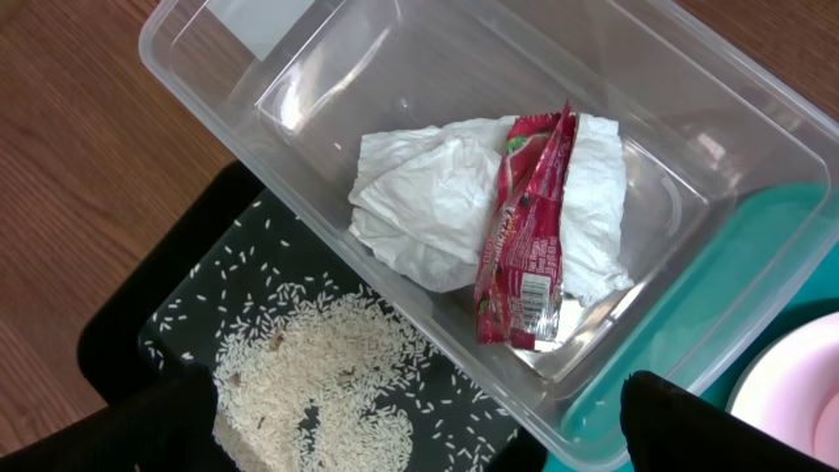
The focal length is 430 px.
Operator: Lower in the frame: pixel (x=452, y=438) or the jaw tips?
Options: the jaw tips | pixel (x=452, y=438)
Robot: pixel (x=452, y=438)
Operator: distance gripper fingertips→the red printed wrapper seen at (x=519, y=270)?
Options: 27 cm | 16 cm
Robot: 16 cm
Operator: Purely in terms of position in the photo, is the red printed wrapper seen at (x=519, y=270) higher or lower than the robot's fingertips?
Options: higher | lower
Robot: higher
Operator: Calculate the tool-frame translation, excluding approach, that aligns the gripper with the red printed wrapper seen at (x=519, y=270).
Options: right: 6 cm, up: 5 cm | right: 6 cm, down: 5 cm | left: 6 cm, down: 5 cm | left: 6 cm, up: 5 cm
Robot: right: 6 cm, down: 5 cm
